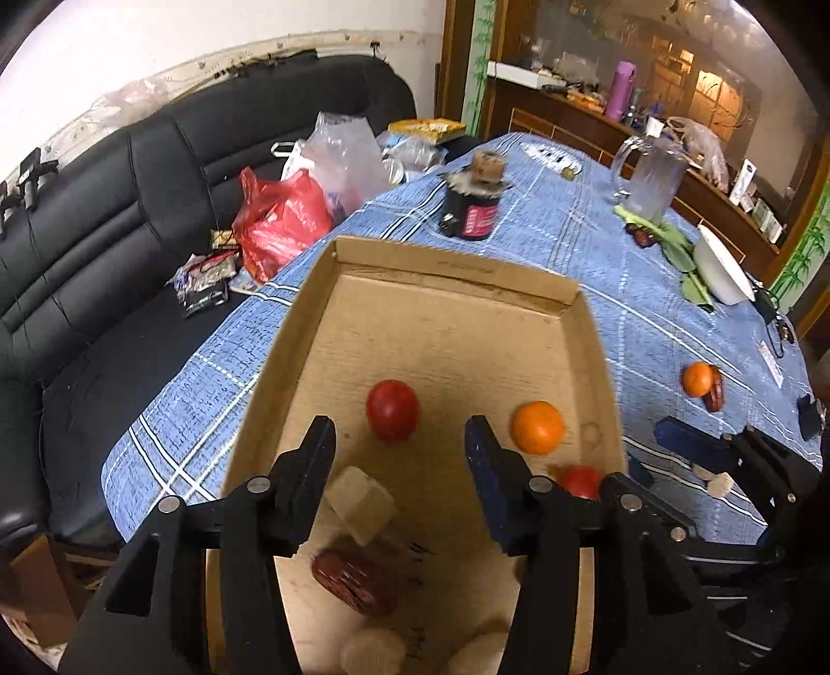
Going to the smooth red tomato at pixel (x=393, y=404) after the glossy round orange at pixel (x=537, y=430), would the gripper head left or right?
Left

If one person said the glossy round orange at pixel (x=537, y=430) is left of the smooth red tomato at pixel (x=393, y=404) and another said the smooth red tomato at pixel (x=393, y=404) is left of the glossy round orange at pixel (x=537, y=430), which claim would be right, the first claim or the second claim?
The second claim

